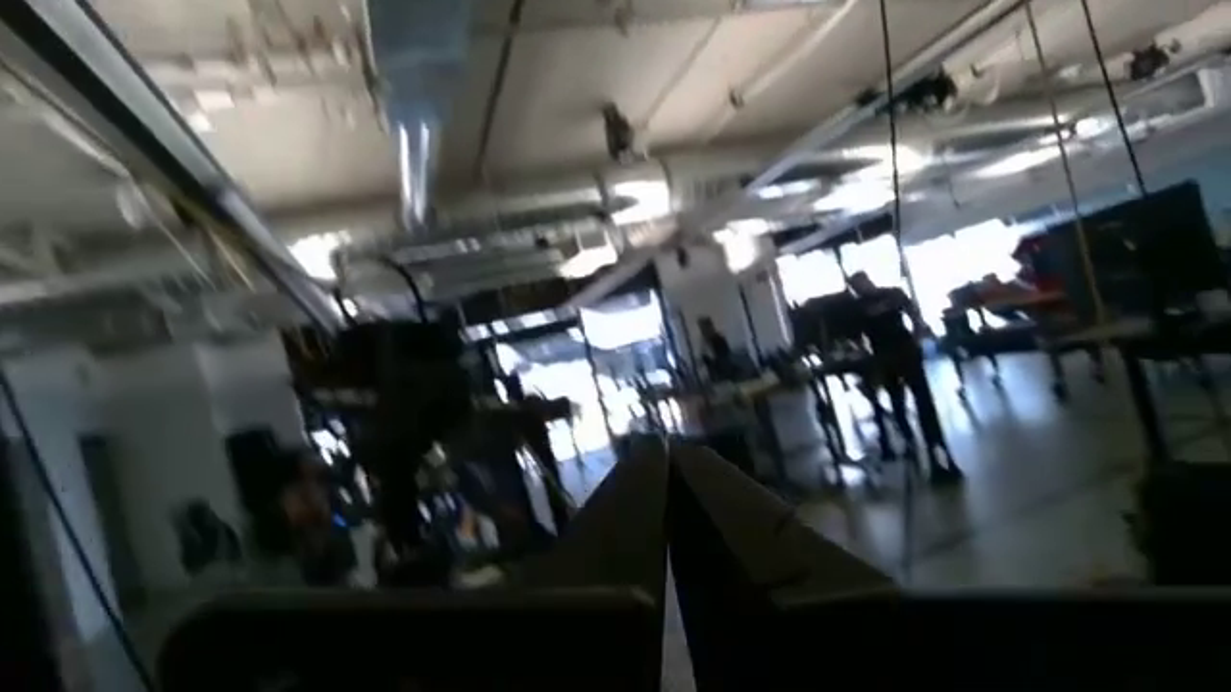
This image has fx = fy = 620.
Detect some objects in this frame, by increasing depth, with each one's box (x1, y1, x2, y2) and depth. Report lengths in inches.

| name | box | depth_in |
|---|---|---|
| silver metal air duct | [367, 0, 471, 235] | 99.8 |
| black computer monitor | [1044, 181, 1227, 321] | 114.2 |
| ceiling light | [289, 231, 350, 281] | 175.6 |
| ceiling light | [1073, 117, 1116, 138] | 189.5 |
| ceiling light | [610, 181, 671, 225] | 190.5 |
| ceiling light | [975, 146, 1060, 179] | 198.5 |
| ceiling light | [814, 183, 894, 213] | 205.4 |
| ceiling light | [714, 229, 764, 275] | 210.6 |
| ceiling light | [558, 246, 617, 279] | 210.8 |

